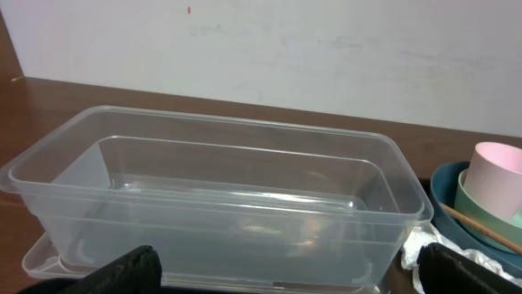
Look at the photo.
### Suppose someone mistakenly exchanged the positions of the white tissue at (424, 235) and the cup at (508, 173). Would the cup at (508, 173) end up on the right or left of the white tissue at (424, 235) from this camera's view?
left

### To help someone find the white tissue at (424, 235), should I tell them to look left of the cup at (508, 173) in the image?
yes

